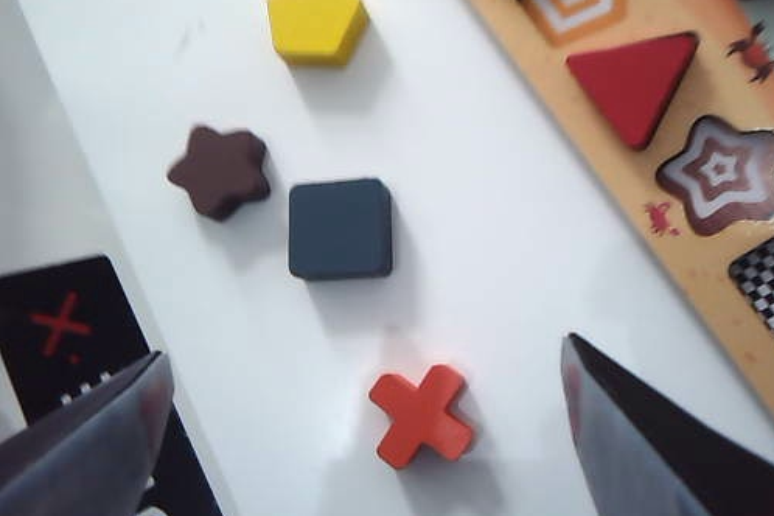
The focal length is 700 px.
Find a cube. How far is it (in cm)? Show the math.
Location: (339, 219)
Opposite edges: (289, 230), (390, 230)
Size in pixels = 390 − 289 = 101 px
Real size ≈ 3.4 cm
Distance = focal length × real size / size in pixels = 700 × 3.4 / 101 = 23.6 cm
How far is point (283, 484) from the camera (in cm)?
23.4
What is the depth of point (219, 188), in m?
0.239
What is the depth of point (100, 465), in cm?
9.8
